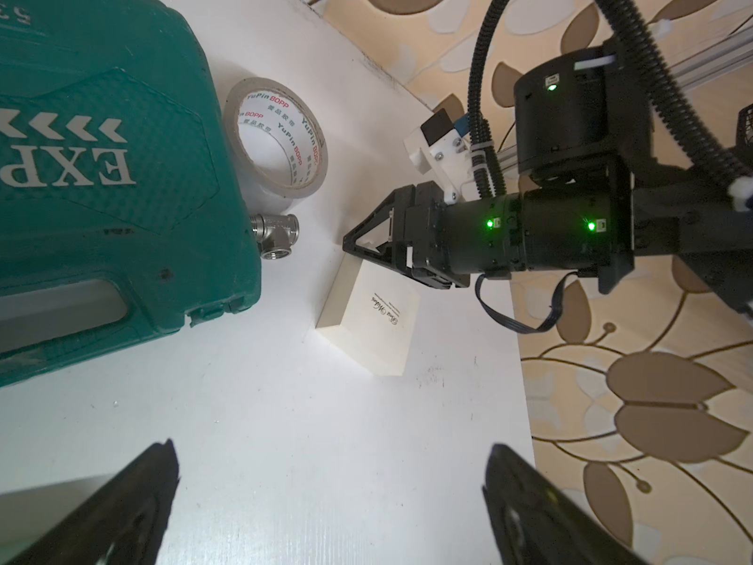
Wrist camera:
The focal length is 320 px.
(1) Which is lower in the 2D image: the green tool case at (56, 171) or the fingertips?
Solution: In the 2D image, the fingertips appear lower than the green tool case at (56, 171).
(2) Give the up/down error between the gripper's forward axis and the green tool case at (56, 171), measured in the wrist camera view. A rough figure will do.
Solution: Offset is 6 cm up.
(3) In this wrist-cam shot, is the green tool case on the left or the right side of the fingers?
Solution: The answer is left.
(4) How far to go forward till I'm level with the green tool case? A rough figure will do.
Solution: Around 9 cm forward.
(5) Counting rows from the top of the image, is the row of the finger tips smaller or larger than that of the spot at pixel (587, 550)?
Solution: The row number is smaller for the finger tips.
